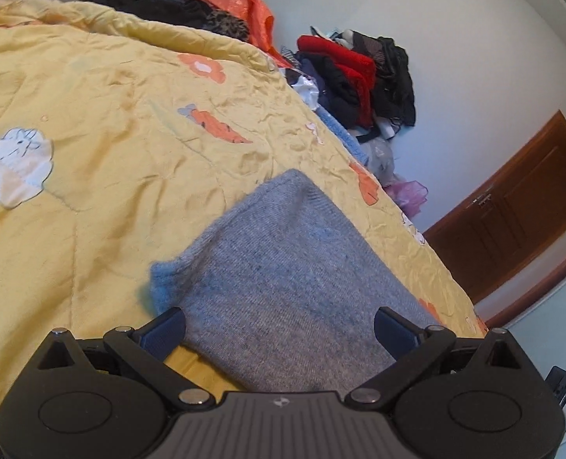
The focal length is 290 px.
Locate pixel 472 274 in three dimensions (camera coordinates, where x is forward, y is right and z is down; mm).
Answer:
(2183, 1684, 384)

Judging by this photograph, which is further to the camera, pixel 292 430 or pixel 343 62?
pixel 343 62

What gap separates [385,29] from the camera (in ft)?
6.181

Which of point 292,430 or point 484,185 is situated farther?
point 484,185

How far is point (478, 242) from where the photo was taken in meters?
2.089

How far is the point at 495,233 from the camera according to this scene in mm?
2007

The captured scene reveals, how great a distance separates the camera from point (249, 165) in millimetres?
304

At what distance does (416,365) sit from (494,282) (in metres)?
2.823

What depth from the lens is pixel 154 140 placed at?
0.217m

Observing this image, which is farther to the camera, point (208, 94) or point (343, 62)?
point (343, 62)

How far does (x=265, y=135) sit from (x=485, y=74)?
239.4cm

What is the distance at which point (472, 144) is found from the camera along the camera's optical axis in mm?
1928

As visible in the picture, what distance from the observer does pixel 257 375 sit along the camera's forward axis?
5.68 inches

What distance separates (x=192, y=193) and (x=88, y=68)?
183 millimetres

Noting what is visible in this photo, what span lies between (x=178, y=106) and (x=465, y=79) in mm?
2429

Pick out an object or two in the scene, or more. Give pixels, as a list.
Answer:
- grey knit sweater (284, 277)

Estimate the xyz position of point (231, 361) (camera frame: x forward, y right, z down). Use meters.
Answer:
(0.140, -0.027, 0.069)

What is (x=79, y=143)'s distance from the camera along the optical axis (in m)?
0.156
